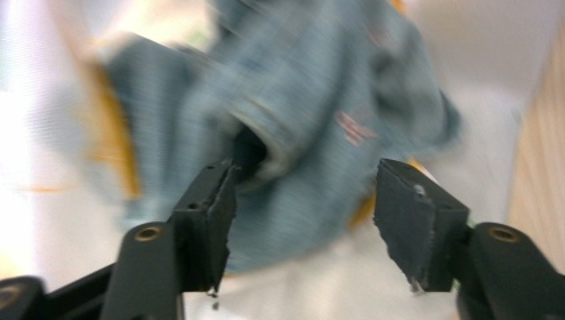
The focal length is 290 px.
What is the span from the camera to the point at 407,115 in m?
0.18

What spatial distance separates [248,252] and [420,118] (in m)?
0.13

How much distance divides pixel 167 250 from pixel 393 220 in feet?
0.22

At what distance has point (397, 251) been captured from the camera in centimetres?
8.9

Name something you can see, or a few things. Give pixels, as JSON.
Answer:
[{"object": "denim garment", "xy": [300, 120]}]

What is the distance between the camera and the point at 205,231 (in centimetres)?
6.9

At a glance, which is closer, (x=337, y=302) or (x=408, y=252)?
(x=408, y=252)

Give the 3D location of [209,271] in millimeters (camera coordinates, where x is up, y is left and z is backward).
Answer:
(-27, 18, -70)

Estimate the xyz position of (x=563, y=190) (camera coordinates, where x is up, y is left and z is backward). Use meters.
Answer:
(-0.016, -0.148, -0.152)

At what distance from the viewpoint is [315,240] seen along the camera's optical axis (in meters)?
0.17

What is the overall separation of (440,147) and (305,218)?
3.82 inches

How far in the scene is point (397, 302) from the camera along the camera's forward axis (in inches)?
5.97

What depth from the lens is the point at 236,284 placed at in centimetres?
18.3

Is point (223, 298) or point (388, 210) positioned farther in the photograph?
point (223, 298)

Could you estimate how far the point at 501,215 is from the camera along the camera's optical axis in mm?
155

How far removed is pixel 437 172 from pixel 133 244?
0.560ft

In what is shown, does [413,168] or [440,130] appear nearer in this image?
[413,168]

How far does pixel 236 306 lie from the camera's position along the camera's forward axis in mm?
177
